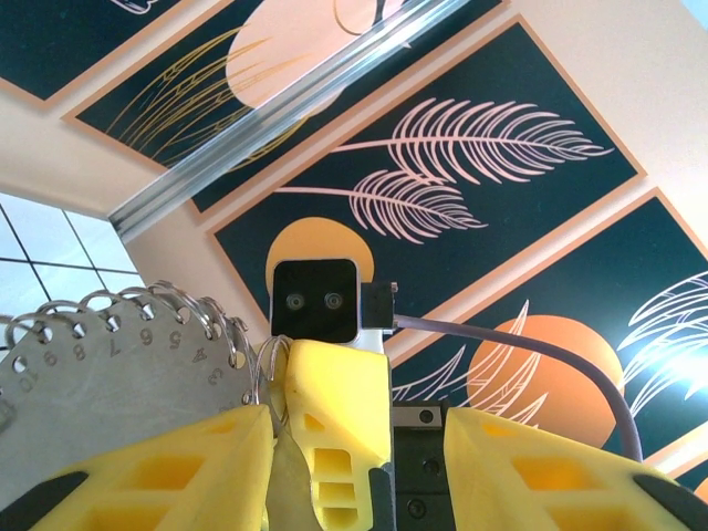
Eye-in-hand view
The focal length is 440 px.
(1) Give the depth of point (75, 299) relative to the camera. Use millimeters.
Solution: ~503mm.
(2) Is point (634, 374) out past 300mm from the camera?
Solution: Yep.
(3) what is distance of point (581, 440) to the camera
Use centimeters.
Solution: ~65.1cm.
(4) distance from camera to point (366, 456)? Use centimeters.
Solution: ~11.2cm.
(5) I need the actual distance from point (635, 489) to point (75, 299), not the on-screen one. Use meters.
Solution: ~0.570m.
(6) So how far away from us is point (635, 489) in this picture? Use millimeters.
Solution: ~60mm.
